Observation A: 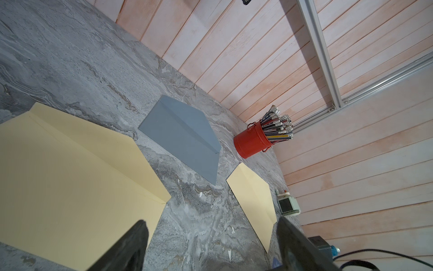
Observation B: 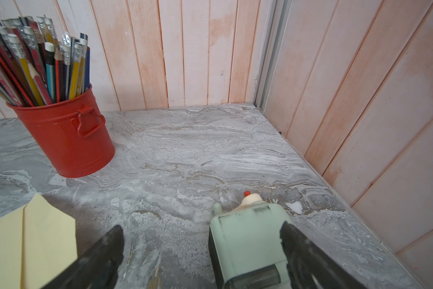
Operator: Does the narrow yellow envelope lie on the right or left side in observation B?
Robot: left
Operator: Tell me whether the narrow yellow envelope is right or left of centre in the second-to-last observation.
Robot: left
